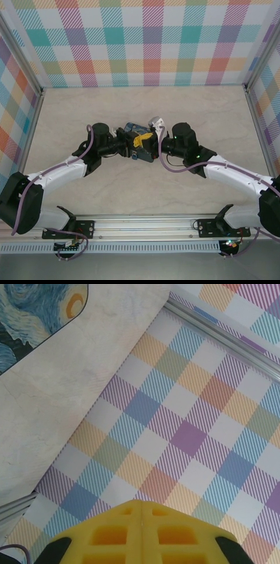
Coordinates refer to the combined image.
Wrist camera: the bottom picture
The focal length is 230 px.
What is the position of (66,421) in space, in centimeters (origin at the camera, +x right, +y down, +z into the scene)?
(-17.6, -0.5, 54.7)

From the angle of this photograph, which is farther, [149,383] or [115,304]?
[149,383]

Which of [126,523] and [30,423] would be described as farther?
[30,423]

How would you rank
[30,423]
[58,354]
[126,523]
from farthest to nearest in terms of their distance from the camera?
[30,423] > [58,354] > [126,523]

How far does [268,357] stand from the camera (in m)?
0.718

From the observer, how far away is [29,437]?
0.419 m

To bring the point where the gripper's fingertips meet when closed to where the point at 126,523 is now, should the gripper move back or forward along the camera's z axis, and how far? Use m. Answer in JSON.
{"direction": "back", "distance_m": 0.022}

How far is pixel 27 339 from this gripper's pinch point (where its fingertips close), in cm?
13.5

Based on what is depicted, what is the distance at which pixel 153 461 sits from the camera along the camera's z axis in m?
0.716

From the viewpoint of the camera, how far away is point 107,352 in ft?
1.694

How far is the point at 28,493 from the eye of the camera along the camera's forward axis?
60.9 cm

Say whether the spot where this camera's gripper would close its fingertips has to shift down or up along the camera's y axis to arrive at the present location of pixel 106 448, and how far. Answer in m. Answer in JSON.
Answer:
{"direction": "down", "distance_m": 0.040}

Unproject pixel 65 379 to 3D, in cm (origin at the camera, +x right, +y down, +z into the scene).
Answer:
(-13.5, -8.0, 41.3)

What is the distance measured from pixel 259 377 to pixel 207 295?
0.308 m

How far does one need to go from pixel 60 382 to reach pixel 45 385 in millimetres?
46

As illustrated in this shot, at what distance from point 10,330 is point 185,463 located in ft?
2.115

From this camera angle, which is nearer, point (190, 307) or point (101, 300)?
point (101, 300)

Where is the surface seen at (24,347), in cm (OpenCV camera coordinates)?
(-7.9, -5.2, 15.6)

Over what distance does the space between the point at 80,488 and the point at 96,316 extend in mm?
508

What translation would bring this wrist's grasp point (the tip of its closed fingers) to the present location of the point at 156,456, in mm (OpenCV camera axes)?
(51, 68, 625)

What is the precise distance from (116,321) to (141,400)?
0.308 meters

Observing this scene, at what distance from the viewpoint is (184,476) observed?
28.01 inches

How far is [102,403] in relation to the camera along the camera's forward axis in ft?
2.401

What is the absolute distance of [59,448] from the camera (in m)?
0.617

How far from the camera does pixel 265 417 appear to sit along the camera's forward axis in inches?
28.87

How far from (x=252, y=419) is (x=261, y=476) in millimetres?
181

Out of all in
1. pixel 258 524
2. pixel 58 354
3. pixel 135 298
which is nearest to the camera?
pixel 58 354
